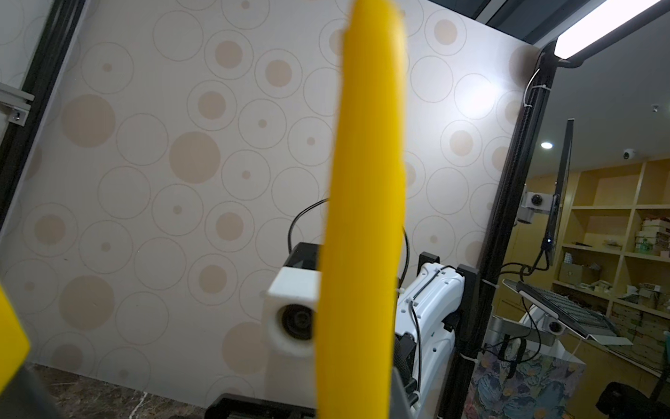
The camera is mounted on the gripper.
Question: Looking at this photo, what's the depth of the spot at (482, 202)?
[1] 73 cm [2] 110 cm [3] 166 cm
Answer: [1] 73 cm

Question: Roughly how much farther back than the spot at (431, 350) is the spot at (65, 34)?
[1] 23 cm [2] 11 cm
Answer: [1] 23 cm

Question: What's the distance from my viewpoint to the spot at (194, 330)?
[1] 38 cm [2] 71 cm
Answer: [2] 71 cm

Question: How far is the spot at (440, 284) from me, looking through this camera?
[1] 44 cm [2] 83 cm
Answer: [1] 44 cm

